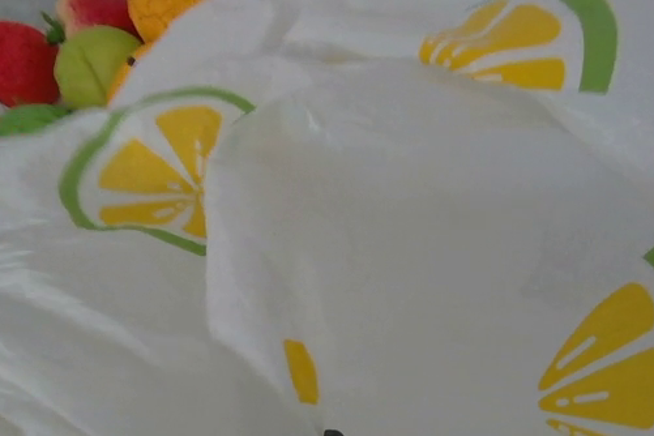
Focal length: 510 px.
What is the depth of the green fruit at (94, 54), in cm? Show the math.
Real size ≈ 5.7 cm
Opposite edges: (66, 102), (111, 27)
Size in the image = √((111 - 66)² + (102 - 27)²) = 87 px
Distance from the camera = focal length × real size / size in the image = 510 × 5.7 / 87 = 33.4 cm
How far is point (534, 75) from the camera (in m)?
0.251
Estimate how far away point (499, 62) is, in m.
0.253
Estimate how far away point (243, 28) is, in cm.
25.0
